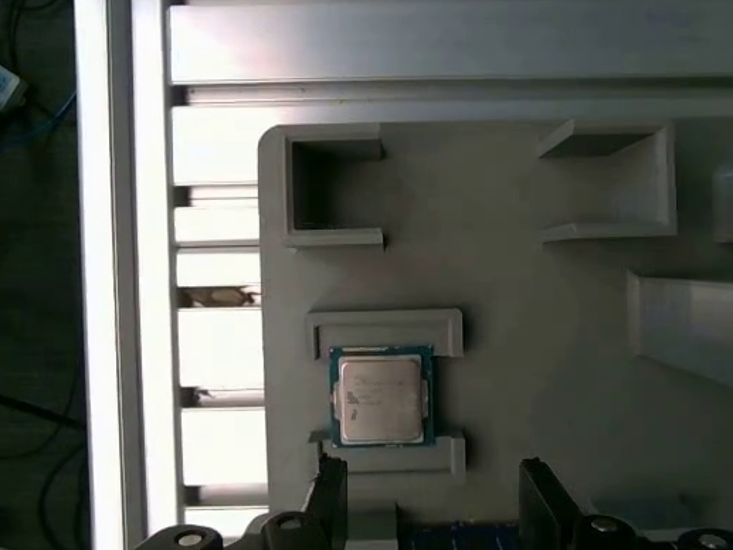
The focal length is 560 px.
What's the depth to pixel (x=26, y=150) in metres? Number only.

1.076

What's the depth to the cpu at pixel (x=382, y=396) in metres? Number only.

0.203

What's the depth to pixel (x=250, y=179) in metres? Number only.

0.222

What's the depth to the grey tray at pixel (x=566, y=396) in metres? Number only.

0.214

